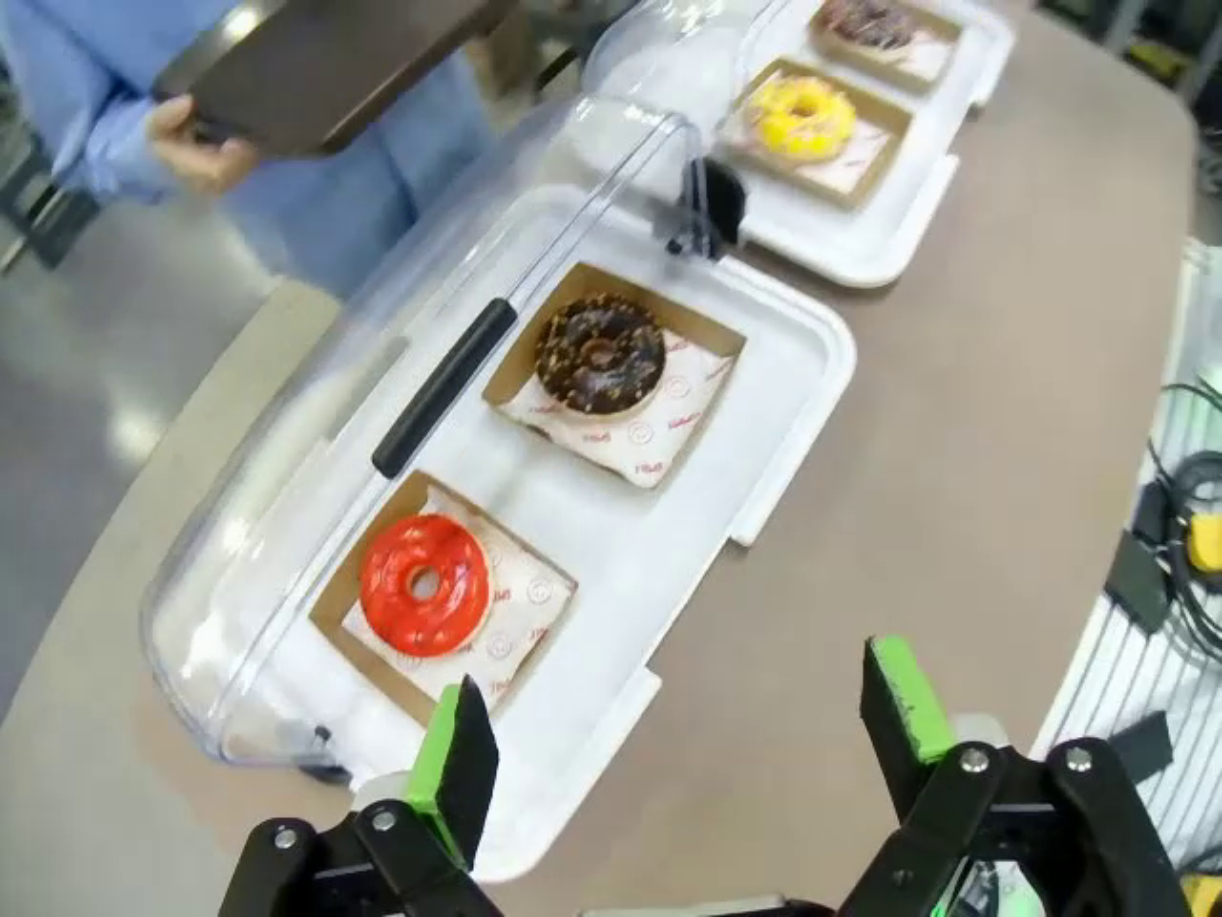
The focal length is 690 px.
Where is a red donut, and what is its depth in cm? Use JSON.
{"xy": [426, 621], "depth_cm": 42.2}
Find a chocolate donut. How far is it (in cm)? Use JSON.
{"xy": [600, 352], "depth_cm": 48.5}
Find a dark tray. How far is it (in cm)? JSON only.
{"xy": [291, 77], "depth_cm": 40.2}
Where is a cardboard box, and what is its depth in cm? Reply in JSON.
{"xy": [875, 113], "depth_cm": 53.9}
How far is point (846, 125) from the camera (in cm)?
52.4
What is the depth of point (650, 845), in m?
0.40
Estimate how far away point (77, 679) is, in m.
1.38
